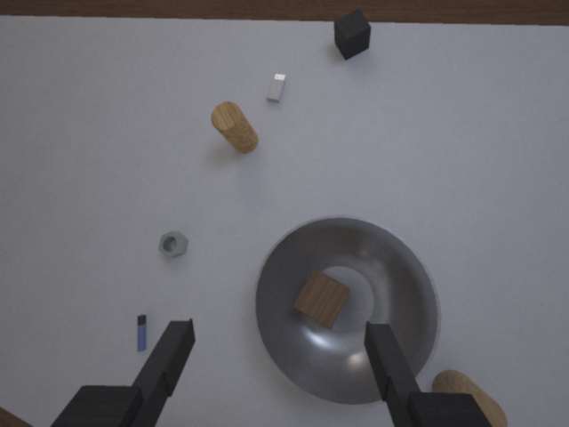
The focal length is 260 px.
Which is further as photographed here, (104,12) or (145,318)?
(104,12)

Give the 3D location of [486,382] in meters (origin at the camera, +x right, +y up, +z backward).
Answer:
(0.202, -0.169, -0.262)

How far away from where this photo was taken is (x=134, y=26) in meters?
0.472

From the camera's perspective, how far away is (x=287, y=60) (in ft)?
1.269

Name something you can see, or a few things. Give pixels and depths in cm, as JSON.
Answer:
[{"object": "cylinder", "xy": [466, 385], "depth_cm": 23.5}, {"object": "battery", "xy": [141, 333], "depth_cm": 34.4}, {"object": "nut", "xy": [168, 242], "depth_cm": 36.4}, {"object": "cube", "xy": [352, 34], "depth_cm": 33.2}, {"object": "block", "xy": [322, 298], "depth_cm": 26.5}, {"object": "bowl", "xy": [372, 297], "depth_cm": 29.6}]

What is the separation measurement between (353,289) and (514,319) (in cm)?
16.0

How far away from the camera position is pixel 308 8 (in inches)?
50.43

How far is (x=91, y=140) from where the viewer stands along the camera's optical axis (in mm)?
441

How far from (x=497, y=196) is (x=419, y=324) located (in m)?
0.169

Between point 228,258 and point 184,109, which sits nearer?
point 228,258

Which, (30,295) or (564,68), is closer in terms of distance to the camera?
(564,68)

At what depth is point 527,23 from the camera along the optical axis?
1.038m

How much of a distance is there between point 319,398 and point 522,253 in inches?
10.07

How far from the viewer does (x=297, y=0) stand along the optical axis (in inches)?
51.39

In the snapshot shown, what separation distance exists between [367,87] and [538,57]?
19.4 centimetres

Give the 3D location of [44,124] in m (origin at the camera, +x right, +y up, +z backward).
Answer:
(-0.431, 0.159, -0.473)

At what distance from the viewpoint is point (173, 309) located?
0.350m

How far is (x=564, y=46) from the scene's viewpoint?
0.307m
